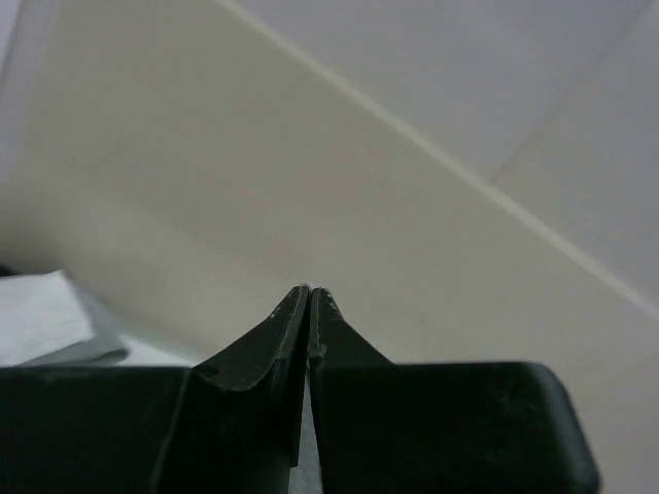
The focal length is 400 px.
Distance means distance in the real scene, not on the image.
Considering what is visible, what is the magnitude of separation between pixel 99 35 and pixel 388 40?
363 millimetres

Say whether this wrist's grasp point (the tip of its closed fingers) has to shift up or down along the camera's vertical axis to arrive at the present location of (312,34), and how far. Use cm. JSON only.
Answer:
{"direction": "up", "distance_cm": 29.1}

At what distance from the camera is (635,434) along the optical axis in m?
0.777

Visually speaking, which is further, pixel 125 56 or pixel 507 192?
pixel 507 192

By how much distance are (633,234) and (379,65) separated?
1.602 feet

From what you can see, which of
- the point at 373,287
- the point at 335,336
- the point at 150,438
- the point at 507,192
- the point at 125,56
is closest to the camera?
the point at 150,438

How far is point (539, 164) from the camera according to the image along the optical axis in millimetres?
583

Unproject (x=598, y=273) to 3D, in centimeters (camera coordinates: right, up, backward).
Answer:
(47.3, -3.5, -67.8)

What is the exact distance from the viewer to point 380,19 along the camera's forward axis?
0.499 metres

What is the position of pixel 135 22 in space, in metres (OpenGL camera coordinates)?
(-0.229, 0.283, -0.487)

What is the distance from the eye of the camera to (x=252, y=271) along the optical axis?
66.6 centimetres

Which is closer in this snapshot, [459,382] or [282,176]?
[459,382]

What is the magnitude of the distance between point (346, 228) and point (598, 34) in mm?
412

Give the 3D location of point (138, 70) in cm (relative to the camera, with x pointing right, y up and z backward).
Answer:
(-23.7, 23.5, -51.3)

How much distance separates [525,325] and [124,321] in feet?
2.362

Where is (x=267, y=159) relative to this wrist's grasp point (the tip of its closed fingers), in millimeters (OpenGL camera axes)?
(-73, 150, -424)

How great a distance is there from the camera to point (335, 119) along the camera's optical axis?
1.801 ft

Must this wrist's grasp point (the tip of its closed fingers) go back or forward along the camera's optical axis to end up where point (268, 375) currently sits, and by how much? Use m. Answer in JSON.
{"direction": "back", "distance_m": 0.078}

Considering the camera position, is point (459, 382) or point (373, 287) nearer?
point (459, 382)

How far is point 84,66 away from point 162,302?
37.5cm

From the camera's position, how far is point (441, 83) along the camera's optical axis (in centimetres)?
53.3

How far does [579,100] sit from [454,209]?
0.710 feet

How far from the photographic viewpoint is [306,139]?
1.840ft

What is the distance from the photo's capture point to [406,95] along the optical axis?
0.539m

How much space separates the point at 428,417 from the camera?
31 mm

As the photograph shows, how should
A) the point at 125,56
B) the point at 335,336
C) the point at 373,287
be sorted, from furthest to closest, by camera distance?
the point at 373,287
the point at 125,56
the point at 335,336

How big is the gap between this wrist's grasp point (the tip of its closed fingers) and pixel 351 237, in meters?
0.493
